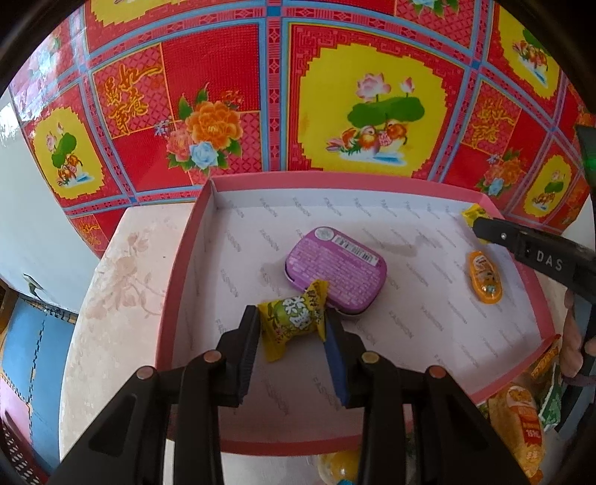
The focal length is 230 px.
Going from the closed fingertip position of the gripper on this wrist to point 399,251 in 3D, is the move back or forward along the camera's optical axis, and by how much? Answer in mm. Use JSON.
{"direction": "forward", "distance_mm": 29}

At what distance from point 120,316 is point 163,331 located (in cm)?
6.2

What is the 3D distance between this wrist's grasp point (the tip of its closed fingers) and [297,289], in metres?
0.016

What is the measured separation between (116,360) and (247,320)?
0.316 ft

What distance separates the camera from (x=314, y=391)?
103mm

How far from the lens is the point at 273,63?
0.341 feet

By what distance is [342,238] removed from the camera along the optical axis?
0.462ft

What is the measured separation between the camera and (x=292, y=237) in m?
0.164

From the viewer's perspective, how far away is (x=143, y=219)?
176 millimetres

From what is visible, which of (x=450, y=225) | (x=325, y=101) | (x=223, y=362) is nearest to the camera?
(x=223, y=362)

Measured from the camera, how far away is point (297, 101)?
0.126 m

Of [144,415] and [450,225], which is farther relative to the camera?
[450,225]

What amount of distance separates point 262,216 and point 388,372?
0.141 m

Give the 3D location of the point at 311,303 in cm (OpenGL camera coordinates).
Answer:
(1.2, -2.5, -11.3)

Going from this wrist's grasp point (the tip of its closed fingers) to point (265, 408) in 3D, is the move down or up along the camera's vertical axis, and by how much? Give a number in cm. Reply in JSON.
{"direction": "down", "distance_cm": 4.4}

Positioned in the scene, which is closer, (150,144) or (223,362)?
(223,362)

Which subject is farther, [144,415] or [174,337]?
[174,337]

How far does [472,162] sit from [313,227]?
0.548 ft

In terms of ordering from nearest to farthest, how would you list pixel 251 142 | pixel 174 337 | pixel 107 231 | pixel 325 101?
1. pixel 174 337
2. pixel 325 101
3. pixel 251 142
4. pixel 107 231

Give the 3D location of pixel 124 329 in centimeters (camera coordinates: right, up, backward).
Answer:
(-10.8, -4.9, -11.5)

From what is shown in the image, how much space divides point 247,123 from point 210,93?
0.035 meters

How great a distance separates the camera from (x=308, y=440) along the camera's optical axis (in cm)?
8.7

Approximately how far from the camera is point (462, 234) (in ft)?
0.571

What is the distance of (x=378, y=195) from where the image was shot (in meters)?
0.182

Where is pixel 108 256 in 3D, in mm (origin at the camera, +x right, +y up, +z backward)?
(-154, -1, -150)

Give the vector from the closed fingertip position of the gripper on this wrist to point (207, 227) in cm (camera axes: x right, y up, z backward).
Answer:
(-5.8, 5.4, -2.4)

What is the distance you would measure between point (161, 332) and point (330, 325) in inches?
3.13
